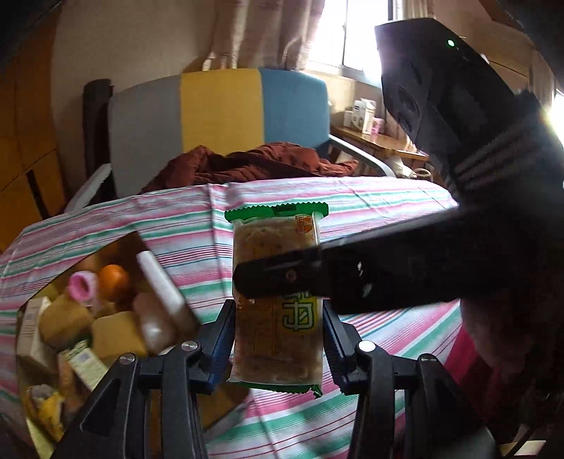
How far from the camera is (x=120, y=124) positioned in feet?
2.25

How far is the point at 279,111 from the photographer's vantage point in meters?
0.91

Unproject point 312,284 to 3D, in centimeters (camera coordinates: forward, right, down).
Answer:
(8.5, 1.4, 1.5)

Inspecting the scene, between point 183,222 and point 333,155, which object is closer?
point 183,222

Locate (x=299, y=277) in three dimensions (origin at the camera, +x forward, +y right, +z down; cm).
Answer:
(8.8, 0.9, 1.3)

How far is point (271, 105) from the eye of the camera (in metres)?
0.88

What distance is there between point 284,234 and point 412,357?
0.23 meters

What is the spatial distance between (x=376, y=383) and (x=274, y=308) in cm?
6.0

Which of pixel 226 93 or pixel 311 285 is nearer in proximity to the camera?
pixel 311 285

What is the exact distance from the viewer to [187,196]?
453 mm

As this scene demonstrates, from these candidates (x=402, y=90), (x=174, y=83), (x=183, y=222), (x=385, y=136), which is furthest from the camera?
(x=385, y=136)

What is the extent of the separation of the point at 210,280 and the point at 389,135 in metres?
1.74

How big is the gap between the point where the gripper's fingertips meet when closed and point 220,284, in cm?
16.8

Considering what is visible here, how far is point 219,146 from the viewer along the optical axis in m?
0.90

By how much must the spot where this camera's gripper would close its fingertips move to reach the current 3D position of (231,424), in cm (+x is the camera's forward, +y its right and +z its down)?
(1.0, -4.0, 12.2)

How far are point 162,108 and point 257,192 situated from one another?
0.73m

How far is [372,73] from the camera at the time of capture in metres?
1.16

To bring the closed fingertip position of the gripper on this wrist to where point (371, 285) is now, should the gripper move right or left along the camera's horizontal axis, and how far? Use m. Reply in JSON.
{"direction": "right", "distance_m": 0.022}

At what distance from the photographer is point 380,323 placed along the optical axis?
9.48 inches

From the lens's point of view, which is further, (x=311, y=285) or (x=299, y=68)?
(x=299, y=68)

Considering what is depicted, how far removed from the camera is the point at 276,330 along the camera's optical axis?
0.10 metres

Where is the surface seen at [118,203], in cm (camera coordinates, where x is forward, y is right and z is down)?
(43.3, -40.2, -11.0)

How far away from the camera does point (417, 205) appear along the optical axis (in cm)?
52.6

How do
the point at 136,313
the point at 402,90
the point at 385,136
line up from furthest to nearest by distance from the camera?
the point at 385,136 > the point at 136,313 > the point at 402,90

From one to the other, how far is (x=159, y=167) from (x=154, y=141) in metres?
0.13

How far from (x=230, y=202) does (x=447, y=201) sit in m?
0.73

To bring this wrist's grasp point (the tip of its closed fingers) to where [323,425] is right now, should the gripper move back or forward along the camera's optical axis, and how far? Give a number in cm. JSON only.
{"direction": "forward", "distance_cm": 2.2}
